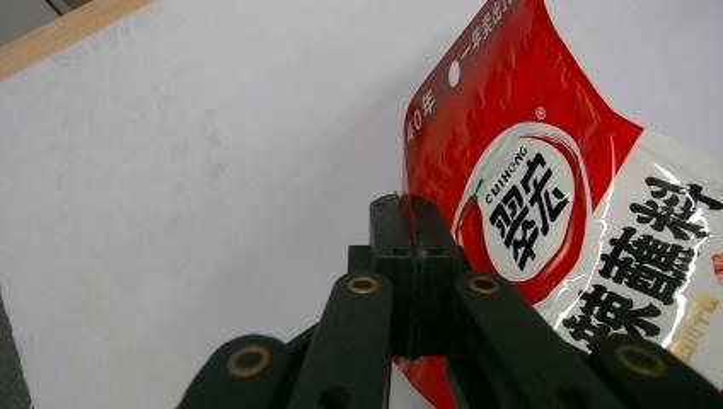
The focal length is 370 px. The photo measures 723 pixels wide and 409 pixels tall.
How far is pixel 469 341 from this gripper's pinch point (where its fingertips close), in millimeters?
52

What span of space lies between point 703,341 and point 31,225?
305mm

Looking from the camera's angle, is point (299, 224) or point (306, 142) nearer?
point (299, 224)

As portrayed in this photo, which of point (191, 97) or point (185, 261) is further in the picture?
point (191, 97)

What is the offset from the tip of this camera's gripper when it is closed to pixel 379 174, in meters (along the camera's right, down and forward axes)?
(-0.001, -0.023, 0.078)

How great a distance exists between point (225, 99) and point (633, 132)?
8.90 inches

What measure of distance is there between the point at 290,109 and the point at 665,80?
8.20 inches

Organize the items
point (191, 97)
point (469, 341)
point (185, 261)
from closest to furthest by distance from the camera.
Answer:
point (469, 341) < point (185, 261) < point (191, 97)

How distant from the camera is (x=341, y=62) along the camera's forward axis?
0.23m

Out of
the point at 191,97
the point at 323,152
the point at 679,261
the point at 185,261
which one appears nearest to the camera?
the point at 679,261

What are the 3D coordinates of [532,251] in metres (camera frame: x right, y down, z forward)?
(0.069, 0.019, 0.150)

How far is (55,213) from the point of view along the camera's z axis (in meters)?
0.20

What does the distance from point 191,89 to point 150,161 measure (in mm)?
56

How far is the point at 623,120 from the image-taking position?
186 millimetres

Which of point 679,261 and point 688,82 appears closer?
point 679,261

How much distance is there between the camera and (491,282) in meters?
0.07

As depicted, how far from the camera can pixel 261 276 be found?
173mm

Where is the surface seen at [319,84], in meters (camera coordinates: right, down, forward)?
(-0.026, -0.074, 0.227)

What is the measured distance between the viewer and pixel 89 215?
201 mm

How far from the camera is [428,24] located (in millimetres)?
241

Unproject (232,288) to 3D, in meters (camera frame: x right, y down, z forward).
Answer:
(-0.060, 0.039, 0.172)

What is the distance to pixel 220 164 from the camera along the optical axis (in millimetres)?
207

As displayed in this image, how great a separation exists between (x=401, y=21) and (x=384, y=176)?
0.400 ft

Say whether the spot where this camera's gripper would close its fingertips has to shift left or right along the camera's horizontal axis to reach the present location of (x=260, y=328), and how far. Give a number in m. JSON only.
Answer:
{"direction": "left", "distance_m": 0.054}

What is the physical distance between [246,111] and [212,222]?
0.07m

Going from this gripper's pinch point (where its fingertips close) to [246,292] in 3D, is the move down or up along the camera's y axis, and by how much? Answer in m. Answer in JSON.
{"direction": "down", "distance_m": 0.033}

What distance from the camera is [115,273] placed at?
18.3 cm
